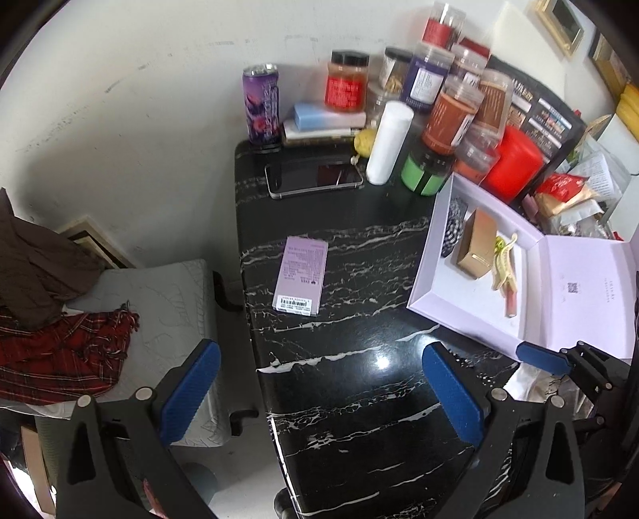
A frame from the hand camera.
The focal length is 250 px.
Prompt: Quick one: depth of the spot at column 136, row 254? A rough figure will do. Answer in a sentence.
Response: It's roughly 0.61 metres from the lens.

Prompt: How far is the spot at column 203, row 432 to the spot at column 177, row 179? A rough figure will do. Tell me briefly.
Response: Close to 0.56 metres.

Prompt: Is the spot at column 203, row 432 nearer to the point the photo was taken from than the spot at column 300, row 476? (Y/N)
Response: N

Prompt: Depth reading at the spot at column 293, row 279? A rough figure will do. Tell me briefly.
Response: Roughly 0.27 metres from the viewpoint.

